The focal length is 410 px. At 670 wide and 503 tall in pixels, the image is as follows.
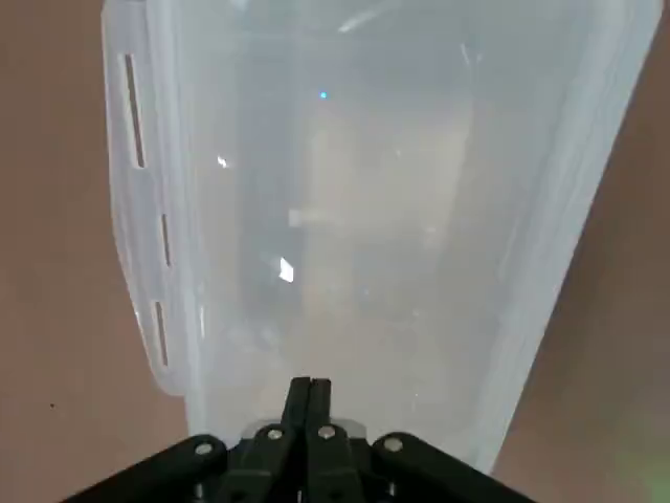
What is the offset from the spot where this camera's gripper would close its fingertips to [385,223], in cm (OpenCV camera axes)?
(4.1, -7.4, 11.1)

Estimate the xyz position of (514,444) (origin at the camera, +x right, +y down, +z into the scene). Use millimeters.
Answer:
(157, 169, 355)

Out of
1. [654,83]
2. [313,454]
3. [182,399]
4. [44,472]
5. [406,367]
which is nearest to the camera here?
[313,454]

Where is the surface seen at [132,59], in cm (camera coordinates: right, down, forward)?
(-11.7, -11.1, 23.1)

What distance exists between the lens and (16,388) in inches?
13.50

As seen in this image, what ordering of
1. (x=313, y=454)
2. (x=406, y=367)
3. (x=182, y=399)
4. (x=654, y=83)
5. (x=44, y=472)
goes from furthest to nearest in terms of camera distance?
(x=44, y=472) > (x=182, y=399) > (x=406, y=367) > (x=654, y=83) > (x=313, y=454)

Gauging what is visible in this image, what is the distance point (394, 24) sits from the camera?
221mm

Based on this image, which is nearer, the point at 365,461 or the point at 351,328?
the point at 365,461

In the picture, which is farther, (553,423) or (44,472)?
(44,472)

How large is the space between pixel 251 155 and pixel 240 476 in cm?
20.3

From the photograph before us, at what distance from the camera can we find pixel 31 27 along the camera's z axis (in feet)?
0.749

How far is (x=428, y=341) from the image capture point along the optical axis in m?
0.301

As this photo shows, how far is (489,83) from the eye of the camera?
0.233 m

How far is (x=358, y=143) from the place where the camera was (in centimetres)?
24.6

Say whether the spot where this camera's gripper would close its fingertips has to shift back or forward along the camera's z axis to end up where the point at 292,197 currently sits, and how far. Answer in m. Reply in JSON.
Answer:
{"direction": "forward", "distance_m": 0.106}

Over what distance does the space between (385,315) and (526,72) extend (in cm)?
17.8

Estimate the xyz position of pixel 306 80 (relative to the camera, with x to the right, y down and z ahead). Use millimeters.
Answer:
(-17, -99, 232)

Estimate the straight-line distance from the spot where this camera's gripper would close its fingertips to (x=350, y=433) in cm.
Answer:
20.9

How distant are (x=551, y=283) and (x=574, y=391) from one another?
121 mm

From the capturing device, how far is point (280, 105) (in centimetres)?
23.8

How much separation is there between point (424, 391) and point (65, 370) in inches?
11.64

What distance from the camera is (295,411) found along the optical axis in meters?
0.122

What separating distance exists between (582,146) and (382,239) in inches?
5.34

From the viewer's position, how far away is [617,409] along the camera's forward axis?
0.341 metres

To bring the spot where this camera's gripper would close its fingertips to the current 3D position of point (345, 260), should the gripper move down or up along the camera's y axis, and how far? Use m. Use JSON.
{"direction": "up", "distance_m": 0.050}

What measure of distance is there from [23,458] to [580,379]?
1.651 ft

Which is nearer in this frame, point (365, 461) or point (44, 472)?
point (365, 461)
